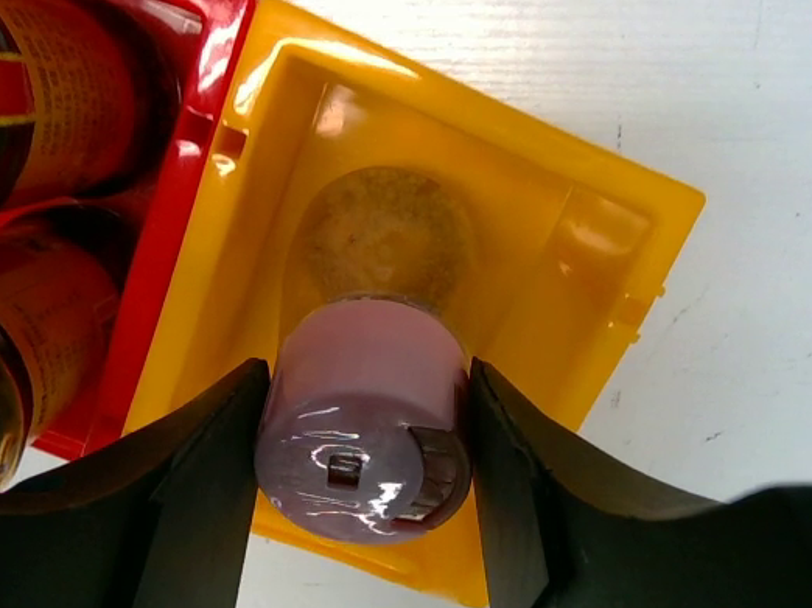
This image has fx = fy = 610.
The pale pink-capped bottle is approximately 4.3 centimetres in width.
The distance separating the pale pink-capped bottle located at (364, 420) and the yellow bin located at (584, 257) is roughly 10.0 centimetres.
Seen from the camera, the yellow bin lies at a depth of 19.0 centimetres.
